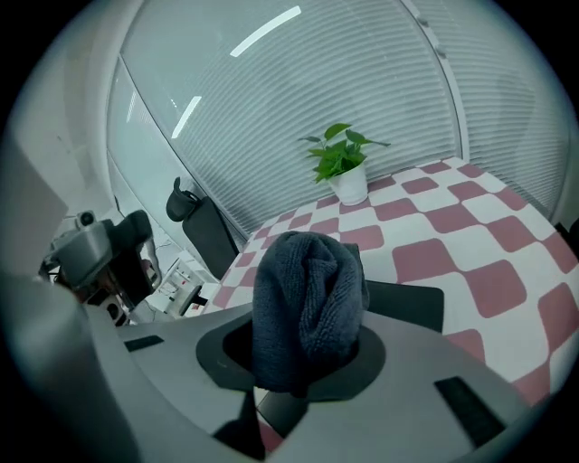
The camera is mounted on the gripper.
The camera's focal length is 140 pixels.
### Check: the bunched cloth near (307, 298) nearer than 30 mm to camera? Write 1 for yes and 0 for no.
0

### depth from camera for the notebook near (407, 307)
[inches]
4.4 in

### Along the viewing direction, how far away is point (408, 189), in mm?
265 mm

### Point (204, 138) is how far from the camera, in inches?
18.7 in

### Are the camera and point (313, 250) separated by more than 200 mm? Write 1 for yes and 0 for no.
0

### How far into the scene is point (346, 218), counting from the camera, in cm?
32.0 cm

